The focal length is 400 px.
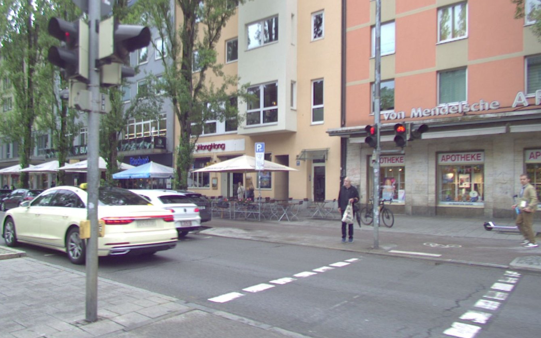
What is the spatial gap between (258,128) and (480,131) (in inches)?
453

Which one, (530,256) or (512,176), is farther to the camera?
(512,176)

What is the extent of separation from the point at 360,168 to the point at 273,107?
9.44 m

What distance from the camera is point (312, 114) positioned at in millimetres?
23550

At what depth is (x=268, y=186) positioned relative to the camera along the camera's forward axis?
2532 centimetres

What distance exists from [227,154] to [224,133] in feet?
4.78

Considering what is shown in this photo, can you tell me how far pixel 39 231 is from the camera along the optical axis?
8041 mm

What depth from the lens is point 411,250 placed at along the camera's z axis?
1001cm

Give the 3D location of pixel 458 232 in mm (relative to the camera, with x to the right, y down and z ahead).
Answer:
(6041, 2019, 13735)

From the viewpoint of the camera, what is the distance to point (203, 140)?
1120 inches

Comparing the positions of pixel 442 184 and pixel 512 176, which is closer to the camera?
pixel 512 176

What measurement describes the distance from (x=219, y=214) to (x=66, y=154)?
23.9 metres

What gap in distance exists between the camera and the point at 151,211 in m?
6.65

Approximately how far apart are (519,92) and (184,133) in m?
15.0

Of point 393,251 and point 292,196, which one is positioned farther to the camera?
point 292,196

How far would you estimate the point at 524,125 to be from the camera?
16312 mm

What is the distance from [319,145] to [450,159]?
21.9ft

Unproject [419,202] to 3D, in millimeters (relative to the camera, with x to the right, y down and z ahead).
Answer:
(6959, 1535, 19797)

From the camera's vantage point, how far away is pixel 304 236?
12.9 metres

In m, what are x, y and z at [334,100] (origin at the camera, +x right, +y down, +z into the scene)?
(3.45, -3.67, 22.63)

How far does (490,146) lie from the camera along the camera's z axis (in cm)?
1820

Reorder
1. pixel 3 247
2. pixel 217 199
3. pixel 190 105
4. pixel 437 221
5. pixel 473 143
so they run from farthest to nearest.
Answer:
pixel 217 199 > pixel 190 105 > pixel 473 143 > pixel 437 221 > pixel 3 247

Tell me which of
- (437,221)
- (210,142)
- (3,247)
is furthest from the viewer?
(210,142)
